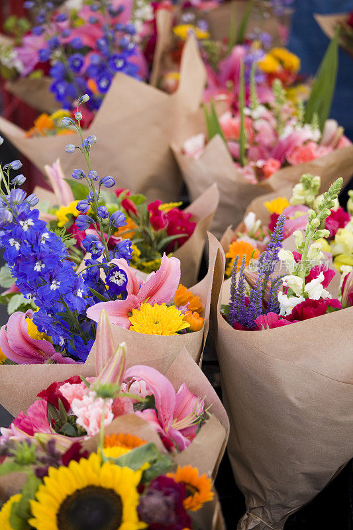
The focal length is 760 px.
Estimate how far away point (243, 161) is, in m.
1.452
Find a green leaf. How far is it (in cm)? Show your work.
Pixel: (324, 85)
Endpoints: (320, 129), (338, 27)
Span in the image = sqrt((338 - 320)^2 + (129 - 27)^2) = 104 px
Real span: about 21.5 cm
Depth = focal length * real span / span in the image = 760 * 21.5 / 104 = 157.1 cm
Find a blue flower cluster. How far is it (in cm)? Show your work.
Pixel: (255, 296)
Endpoints: (240, 325), (283, 215)
Span in the image = sqrt((283 - 240)^2 + (325 - 215)^2) = 118 px
Real span: about 15.2 cm
Depth = focal length * real span / span in the image = 760 * 15.2 / 118 = 97.9 cm
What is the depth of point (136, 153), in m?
1.415
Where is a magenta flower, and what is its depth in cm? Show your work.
Pixel: (140, 292)
Endpoints: (94, 320), (179, 268)
Span in the image = sqrt((179 - 94)^2 + (320 - 268)^2) = 100 px
Real span: about 12.4 cm
Depth = focal length * real span / span in the image = 760 * 12.4 / 100 = 94.2 cm
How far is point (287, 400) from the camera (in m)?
0.926
